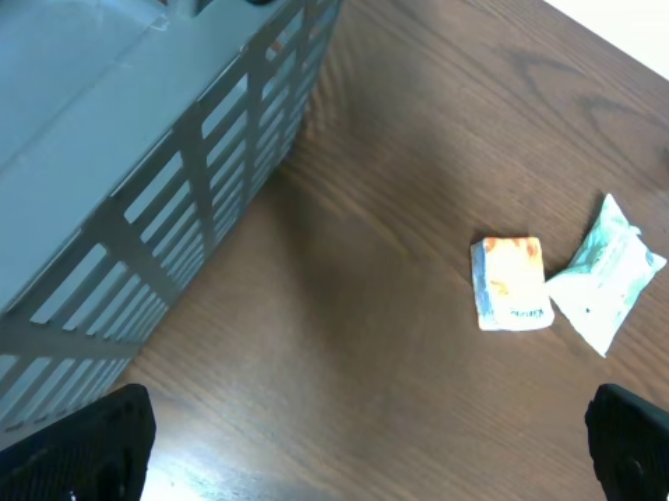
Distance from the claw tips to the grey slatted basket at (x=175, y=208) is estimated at 11.9 centimetres.
